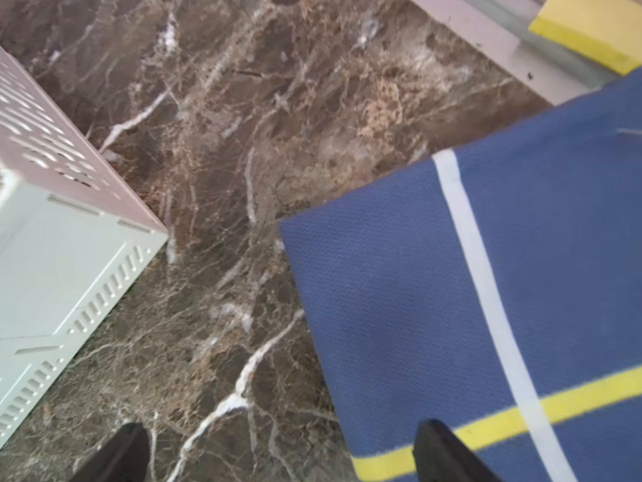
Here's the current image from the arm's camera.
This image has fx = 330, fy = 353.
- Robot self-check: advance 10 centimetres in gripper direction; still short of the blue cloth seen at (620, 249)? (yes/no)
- no
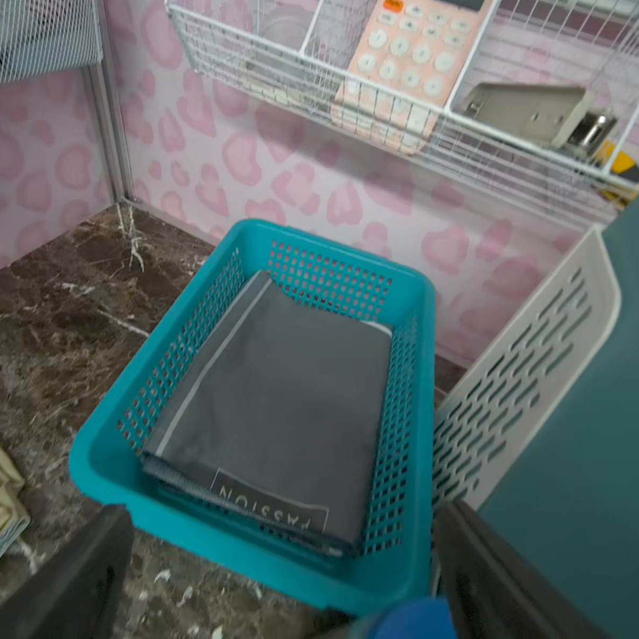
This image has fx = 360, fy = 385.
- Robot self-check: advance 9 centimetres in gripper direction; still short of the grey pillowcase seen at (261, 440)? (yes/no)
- yes
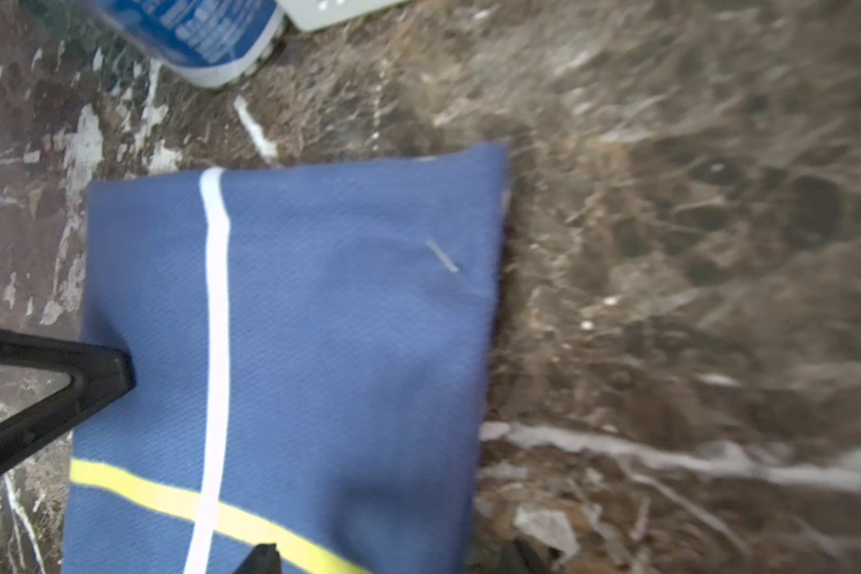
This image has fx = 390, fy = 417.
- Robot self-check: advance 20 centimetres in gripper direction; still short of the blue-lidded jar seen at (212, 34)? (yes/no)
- no
